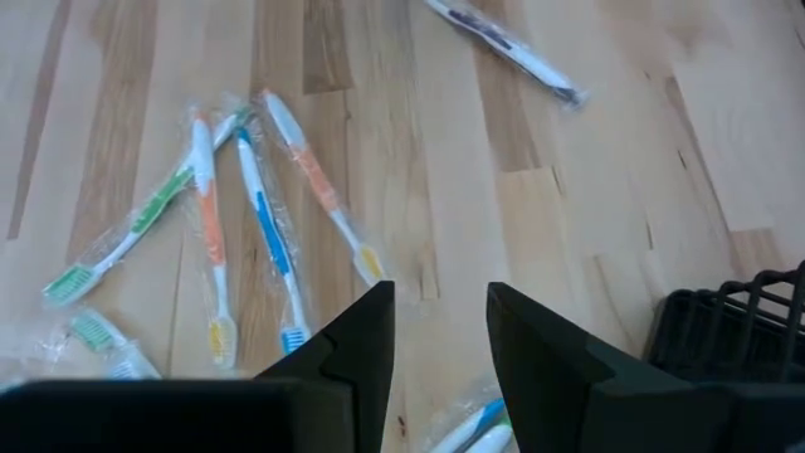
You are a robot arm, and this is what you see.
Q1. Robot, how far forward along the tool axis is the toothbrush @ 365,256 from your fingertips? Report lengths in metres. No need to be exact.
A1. approximately 0.14 metres

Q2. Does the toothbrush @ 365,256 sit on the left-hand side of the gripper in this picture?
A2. yes

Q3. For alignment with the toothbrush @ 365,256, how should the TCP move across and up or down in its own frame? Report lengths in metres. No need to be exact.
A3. left by 0.04 metres and down by 0.05 metres

